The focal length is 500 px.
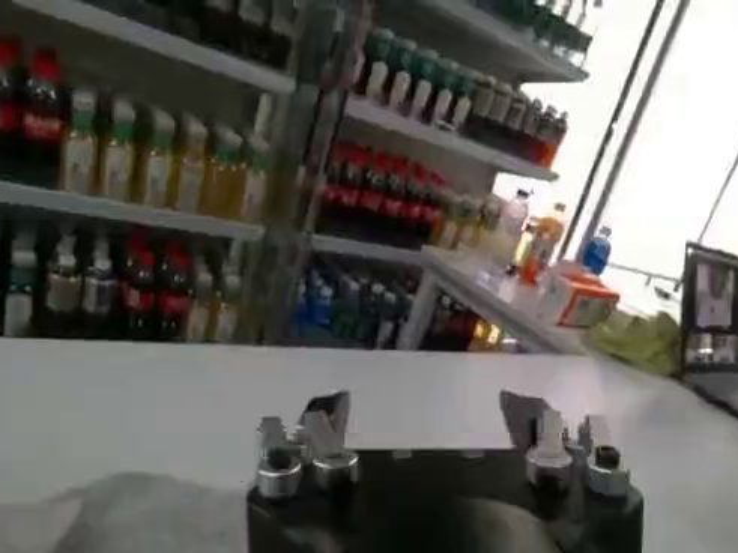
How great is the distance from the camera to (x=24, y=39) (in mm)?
1196

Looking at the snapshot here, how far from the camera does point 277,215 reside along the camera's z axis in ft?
4.014

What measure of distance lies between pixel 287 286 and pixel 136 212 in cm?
36.7

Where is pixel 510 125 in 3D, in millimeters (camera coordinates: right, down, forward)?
(444, -473, 1531)

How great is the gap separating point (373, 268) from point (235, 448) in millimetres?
1338

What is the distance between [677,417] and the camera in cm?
68.5

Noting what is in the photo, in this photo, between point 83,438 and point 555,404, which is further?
point 555,404

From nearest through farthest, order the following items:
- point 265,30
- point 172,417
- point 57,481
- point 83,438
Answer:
point 57,481 < point 83,438 < point 172,417 < point 265,30

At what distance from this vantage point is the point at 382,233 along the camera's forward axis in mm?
1455

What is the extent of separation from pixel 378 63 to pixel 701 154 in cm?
254.3

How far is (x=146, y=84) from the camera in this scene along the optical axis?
135.6 cm

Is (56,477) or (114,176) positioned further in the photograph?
(114,176)

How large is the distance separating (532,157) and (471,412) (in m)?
1.333

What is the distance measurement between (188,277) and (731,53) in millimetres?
3112

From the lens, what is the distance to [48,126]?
997 mm

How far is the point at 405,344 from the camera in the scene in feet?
4.522

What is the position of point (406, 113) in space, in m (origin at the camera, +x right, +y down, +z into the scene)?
(0.107, -0.454, 1.381)

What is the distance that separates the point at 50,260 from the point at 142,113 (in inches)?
14.82

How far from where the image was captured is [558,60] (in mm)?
1543

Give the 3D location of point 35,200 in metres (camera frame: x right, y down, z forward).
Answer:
(-0.653, -0.149, 1.009)

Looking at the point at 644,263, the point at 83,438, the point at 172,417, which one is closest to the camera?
the point at 83,438

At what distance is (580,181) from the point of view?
8.446 ft

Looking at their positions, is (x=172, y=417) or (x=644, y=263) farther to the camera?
(x=644, y=263)
